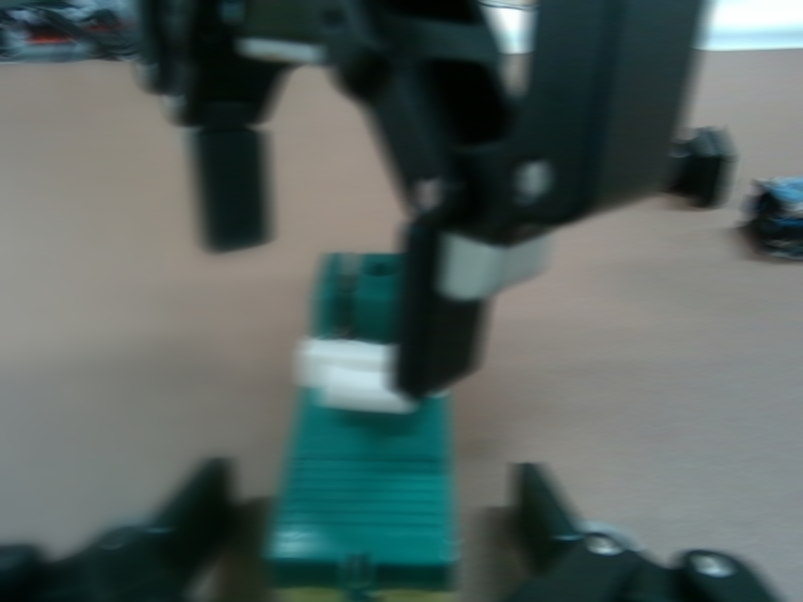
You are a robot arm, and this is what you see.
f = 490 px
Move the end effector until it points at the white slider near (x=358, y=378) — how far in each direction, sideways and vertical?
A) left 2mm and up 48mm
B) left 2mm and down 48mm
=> A
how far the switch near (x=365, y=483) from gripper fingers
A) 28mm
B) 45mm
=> B
